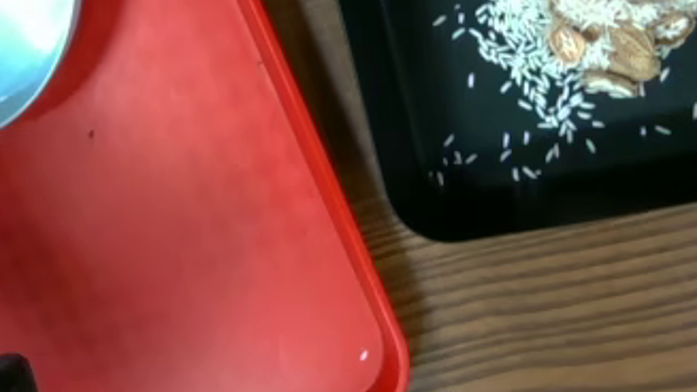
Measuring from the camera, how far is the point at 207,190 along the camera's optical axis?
0.34 metres

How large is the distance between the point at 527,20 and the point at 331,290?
15.8cm

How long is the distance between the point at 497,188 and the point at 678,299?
0.09 metres

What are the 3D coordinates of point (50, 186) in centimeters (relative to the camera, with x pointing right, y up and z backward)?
(-15.6, 0.6, -36.6)

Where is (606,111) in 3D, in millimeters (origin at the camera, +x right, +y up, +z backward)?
(109, 36, -287)

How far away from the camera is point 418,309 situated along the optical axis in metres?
0.34

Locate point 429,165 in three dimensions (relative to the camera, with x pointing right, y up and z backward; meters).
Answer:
(0.037, 0.014, -0.314)

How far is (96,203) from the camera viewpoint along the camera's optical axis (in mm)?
363

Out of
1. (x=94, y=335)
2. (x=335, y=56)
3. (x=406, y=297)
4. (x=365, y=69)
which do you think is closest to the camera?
(x=365, y=69)

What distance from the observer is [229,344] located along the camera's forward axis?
1.210 feet

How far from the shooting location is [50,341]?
1.304 ft

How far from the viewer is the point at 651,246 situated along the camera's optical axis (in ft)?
0.99

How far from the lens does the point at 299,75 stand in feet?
1.04

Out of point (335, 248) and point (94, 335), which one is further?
point (94, 335)

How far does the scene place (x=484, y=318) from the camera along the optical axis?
13.02 inches

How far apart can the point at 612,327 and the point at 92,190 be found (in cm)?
26.3

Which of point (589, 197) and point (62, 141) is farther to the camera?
point (62, 141)

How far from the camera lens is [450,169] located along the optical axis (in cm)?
31.3

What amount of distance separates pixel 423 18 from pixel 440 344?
0.511ft

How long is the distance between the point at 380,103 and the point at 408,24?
0.123 ft

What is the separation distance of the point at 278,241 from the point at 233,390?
0.298 ft

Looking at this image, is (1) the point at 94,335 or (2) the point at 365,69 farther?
(1) the point at 94,335

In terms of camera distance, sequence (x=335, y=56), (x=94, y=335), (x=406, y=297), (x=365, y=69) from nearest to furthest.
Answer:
(x=365, y=69) < (x=335, y=56) < (x=406, y=297) < (x=94, y=335)
